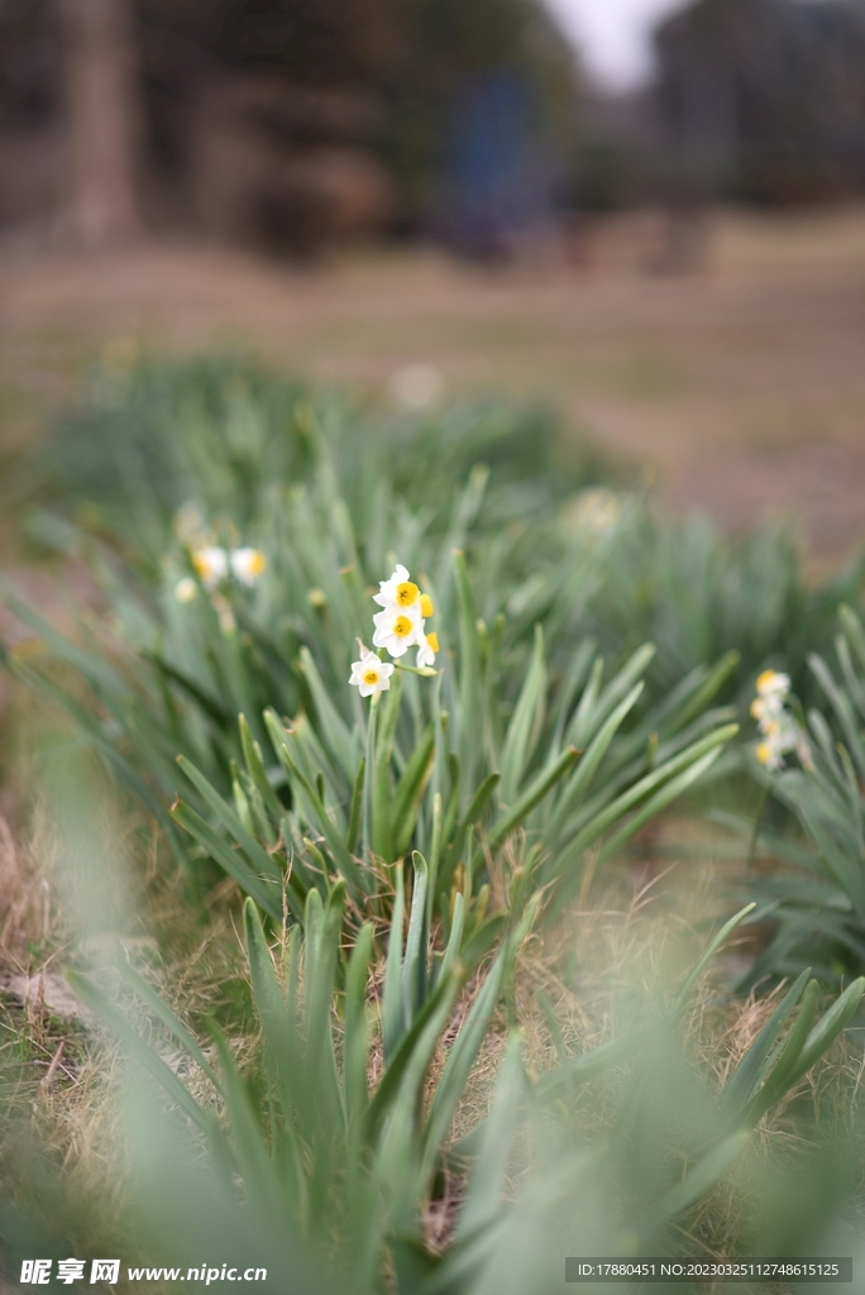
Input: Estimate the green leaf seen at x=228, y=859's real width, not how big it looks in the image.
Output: 0.015 meters
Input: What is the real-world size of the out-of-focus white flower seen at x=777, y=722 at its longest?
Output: 0.076 meters
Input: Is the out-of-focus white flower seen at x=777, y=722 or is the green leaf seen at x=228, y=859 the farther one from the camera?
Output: the out-of-focus white flower
